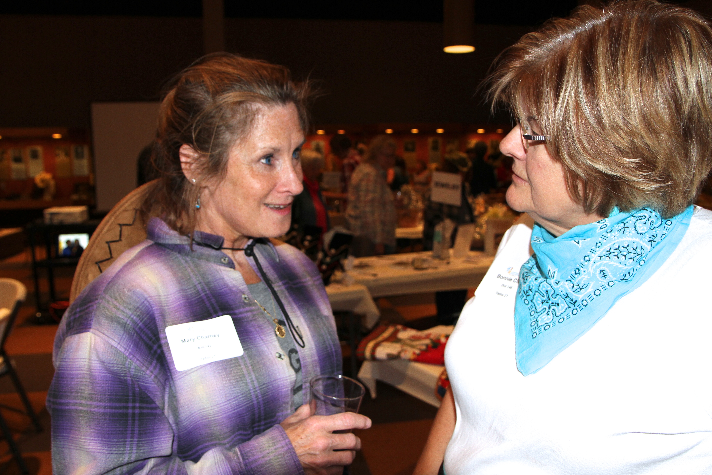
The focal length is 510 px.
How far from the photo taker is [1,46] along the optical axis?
846 cm

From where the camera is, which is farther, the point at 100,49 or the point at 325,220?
the point at 100,49

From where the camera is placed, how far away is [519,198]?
1.01 m

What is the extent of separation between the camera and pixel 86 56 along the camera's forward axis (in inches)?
342

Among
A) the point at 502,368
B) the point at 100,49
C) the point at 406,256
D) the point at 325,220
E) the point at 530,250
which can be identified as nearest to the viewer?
the point at 502,368

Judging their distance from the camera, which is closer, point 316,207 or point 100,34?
point 316,207

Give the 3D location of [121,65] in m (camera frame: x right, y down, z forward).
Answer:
(-4.05, -2.95, 8.78)

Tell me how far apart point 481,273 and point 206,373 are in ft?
11.4

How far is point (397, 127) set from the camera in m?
10.4

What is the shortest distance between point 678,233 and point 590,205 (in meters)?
0.16

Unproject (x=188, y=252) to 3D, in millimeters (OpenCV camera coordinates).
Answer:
(-401, 35, 1219)

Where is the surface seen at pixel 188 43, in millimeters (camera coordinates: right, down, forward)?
(-2981, -3437, 9045)

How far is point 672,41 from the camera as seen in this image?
82 centimetres

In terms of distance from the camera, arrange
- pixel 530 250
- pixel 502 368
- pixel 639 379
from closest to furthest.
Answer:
pixel 639 379
pixel 502 368
pixel 530 250

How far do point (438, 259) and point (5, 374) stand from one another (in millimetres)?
3454

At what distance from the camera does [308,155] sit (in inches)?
217

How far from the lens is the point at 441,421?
4.17 feet

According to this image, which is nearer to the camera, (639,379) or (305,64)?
(639,379)

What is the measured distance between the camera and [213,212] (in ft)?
4.12

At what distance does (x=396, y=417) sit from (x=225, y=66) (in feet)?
9.83

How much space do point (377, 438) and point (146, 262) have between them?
2610mm

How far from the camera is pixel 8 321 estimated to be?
3000mm

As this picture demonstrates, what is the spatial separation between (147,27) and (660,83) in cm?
967
